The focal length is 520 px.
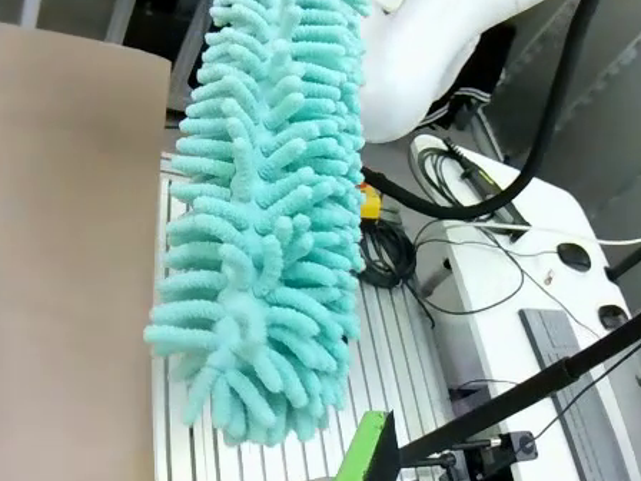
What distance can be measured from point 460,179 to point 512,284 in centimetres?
26.4

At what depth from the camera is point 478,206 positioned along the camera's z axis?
729 mm

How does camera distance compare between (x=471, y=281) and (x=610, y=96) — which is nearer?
(x=471, y=281)

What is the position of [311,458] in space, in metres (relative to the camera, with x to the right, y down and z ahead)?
(-0.012, 0.278, 0.619)

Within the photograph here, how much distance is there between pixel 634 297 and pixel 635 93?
927 millimetres

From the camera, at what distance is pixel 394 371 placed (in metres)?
0.797

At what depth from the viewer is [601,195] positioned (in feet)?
6.998

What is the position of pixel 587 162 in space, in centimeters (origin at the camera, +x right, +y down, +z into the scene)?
(125.5, -39.4, 221.1)

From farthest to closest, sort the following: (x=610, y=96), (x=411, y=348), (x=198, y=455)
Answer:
(x=610, y=96) → (x=411, y=348) → (x=198, y=455)

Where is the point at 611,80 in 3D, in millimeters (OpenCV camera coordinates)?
(1365, -788, 2111)

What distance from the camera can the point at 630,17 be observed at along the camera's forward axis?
2.014 metres

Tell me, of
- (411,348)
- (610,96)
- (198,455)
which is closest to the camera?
(198,455)

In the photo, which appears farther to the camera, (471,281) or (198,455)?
(471,281)

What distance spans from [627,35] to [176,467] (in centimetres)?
253.4

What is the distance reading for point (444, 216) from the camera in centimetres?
73.8

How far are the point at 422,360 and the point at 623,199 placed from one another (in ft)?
5.650

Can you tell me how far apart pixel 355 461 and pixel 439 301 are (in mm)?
826

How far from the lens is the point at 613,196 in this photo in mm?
2084

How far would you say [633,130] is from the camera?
201.5 centimetres

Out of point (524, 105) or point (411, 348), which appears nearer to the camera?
point (411, 348)

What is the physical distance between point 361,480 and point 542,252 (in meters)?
1.017

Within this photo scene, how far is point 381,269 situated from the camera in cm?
90.5

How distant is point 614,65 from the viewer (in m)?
2.096
